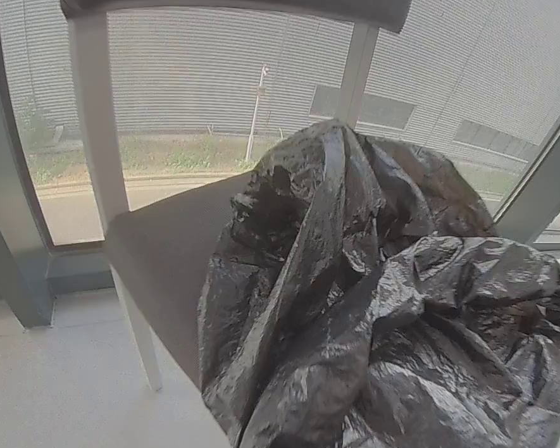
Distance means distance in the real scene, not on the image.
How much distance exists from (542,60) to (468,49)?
0.890ft

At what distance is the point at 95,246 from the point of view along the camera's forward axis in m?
0.71

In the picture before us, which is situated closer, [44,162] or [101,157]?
[101,157]

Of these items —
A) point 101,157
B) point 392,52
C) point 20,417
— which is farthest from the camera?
point 392,52

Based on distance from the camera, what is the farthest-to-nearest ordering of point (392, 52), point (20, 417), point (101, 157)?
point (392, 52)
point (20, 417)
point (101, 157)

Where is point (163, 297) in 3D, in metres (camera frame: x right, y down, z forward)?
(-0.080, 0.047, 0.213)

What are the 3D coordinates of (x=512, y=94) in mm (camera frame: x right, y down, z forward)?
(606, -381, 750)

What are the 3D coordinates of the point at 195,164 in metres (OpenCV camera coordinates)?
(-0.170, -0.122, 0.668)

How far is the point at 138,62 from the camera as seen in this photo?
50.4 centimetres

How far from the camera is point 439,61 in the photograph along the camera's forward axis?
0.65 m

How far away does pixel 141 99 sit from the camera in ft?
1.79

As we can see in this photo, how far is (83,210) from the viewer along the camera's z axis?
2.171ft

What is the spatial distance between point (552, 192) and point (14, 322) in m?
1.58

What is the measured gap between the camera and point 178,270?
228 millimetres

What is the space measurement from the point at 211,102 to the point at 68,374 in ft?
1.90

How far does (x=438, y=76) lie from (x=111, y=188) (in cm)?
71.6

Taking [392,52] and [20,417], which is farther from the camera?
[392,52]

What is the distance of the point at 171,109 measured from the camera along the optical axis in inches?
22.48

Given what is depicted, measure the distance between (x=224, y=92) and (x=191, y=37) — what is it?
0.11 meters

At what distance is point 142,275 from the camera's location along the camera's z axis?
0.739ft

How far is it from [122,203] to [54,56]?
1.266ft

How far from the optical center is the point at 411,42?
61.5cm

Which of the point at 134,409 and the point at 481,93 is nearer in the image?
the point at 134,409
